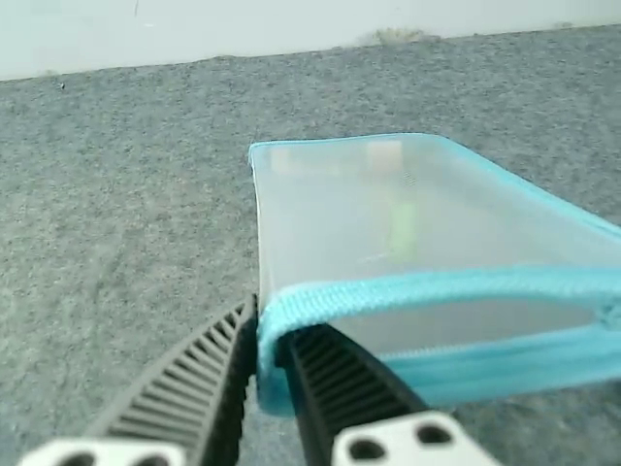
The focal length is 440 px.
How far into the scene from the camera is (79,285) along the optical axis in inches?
10.13

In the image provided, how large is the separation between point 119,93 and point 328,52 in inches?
7.61

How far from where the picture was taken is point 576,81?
33.8 cm

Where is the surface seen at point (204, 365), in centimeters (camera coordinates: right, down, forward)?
(-2.3, 2.9, 9.7)

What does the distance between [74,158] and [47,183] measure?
1.15 inches

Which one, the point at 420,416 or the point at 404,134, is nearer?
the point at 420,416

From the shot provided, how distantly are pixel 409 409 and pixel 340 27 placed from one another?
38.3 centimetres

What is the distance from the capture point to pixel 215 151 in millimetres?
327

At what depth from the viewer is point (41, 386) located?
0.713 feet

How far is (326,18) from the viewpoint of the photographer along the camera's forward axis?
0.39m

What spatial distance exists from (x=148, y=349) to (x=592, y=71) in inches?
14.82

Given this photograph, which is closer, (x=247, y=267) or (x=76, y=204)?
(x=247, y=267)

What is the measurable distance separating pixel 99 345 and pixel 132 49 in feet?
1.00

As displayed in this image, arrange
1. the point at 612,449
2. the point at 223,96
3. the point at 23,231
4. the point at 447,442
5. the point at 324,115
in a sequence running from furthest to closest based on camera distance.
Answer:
the point at 223,96
the point at 324,115
the point at 23,231
the point at 612,449
the point at 447,442

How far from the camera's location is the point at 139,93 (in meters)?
0.39

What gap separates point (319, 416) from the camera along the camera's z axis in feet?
0.28

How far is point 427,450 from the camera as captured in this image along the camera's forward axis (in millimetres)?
71

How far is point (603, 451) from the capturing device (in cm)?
17.3

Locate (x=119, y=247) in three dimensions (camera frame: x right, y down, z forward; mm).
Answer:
(-118, 8, 274)

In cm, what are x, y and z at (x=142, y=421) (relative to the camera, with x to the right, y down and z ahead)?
(-3.1, 3.4, 8.0)

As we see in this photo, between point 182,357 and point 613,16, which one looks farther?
point 613,16

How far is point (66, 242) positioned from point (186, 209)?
78mm

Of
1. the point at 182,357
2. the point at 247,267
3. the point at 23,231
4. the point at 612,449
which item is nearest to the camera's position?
the point at 182,357
